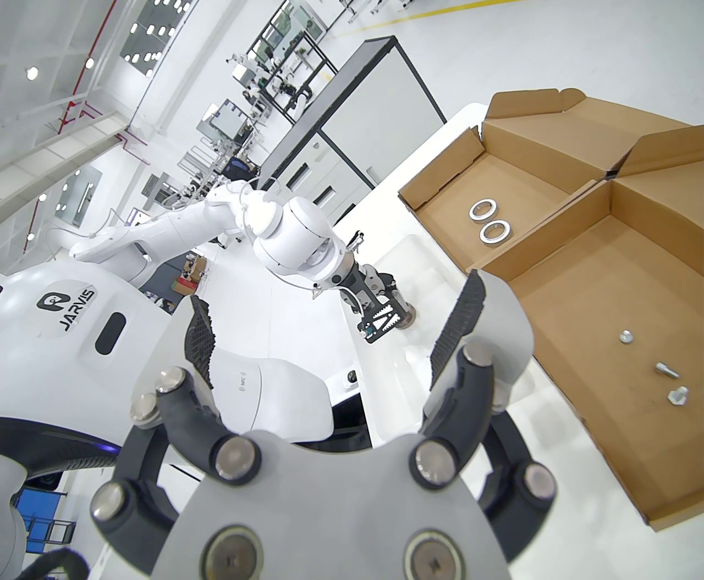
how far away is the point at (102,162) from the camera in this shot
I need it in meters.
The point at (102,162) sits 5.051 m from the camera.
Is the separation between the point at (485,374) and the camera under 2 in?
no
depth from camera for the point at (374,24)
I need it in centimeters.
The distance between the lens and the point at (374,24) is 395.6 cm.
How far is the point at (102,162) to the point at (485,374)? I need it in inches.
The distance separating the point at (102,162) and the point at (485,374) is roughly 282.3 in.
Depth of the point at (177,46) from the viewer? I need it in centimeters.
The distance from the camera to the point at (177,46) is 432.2 cm.
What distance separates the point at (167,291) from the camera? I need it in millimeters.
The point at (167,291) sits 4818 mm from the camera.
